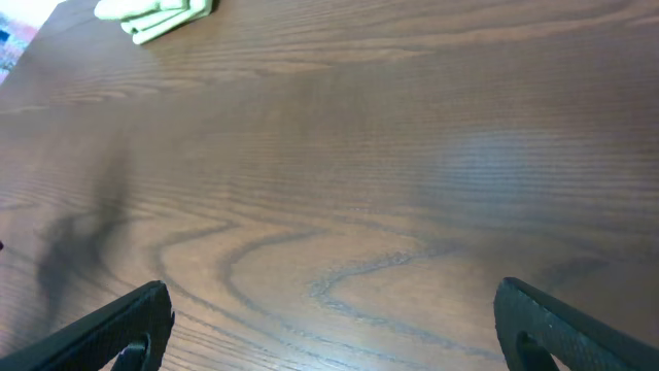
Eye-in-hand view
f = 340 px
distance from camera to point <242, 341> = 0.263 m
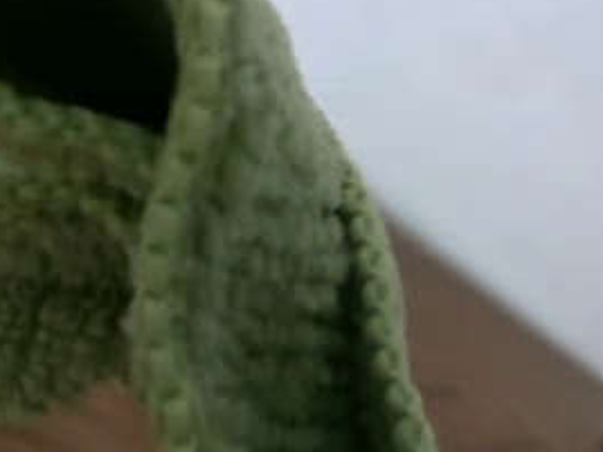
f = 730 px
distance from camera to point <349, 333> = 0.081 m
